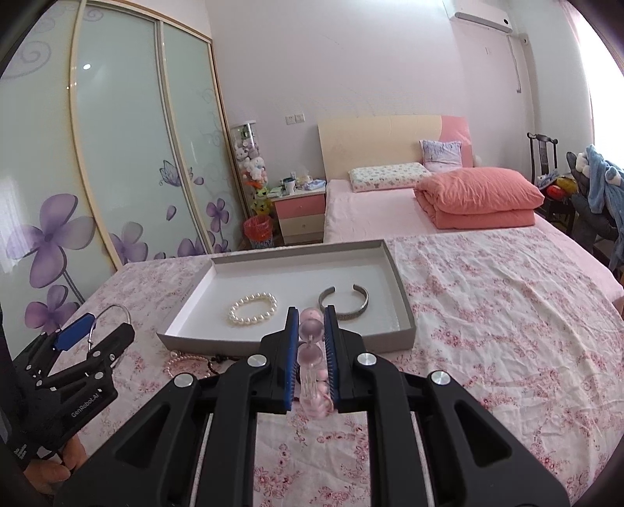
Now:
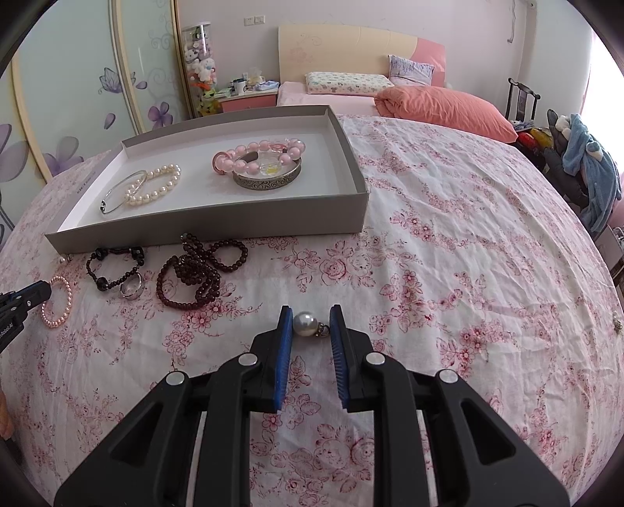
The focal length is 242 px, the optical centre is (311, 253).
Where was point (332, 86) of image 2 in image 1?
[375, 182]
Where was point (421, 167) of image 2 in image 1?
[454, 285]
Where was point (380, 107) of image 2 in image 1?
[420, 199]
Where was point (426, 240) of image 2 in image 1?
[455, 346]
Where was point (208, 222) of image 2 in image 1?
hidden
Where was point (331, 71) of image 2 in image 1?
[371, 165]
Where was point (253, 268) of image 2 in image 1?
hidden
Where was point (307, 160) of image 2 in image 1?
[372, 293]
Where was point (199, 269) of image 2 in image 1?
hidden
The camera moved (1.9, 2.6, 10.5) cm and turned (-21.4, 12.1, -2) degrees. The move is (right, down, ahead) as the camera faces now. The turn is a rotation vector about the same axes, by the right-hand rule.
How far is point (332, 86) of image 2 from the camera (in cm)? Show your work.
In image 1: (375, 182)
Lens distortion: too large to triangulate
Depth by eye ≈ 138.4 cm
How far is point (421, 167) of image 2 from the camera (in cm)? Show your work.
In image 1: (454, 285)
Lens distortion: too large to triangulate
Depth by eye ≈ 23.8 cm
